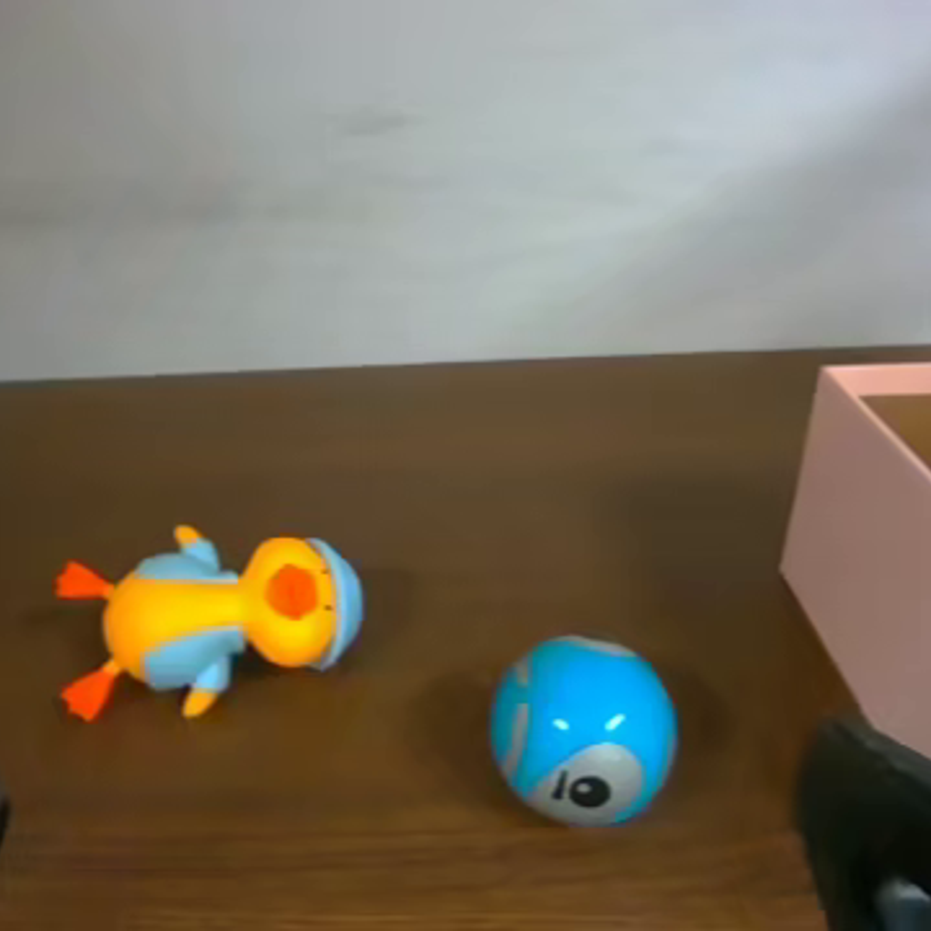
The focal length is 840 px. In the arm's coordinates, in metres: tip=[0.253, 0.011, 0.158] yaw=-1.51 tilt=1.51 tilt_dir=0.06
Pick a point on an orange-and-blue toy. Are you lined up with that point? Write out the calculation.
Orange-and-blue toy: at (192, 611)
Where the gripper would land, going straight down: below the image
Error right in the image ≈ -0.089 m
Error up in the image ≈ 0.185 m
Image right, in the arm's axes = (cos(yaw), sin(yaw)) = (cos(-1.51), sin(-1.51)) = (0.061, -0.998)
Image up, in the arm's axes = (-sin(yaw), cos(yaw)) = (0.998, 0.061)
Move = error right × image right + error up × image up = -0.089 × (0.061, -0.998) + 0.185 × (0.998, 0.061) = (0.179, 0.100) m
Goal = tip + move = (0.253, 0.011) + (0.179, 0.100) = (0.432, 0.111) m
Length of the move = √(0.179² + 0.100²) = 0.205 m
Lined up (within 0.02 m)? 0.205 ≥ 0.02, so no
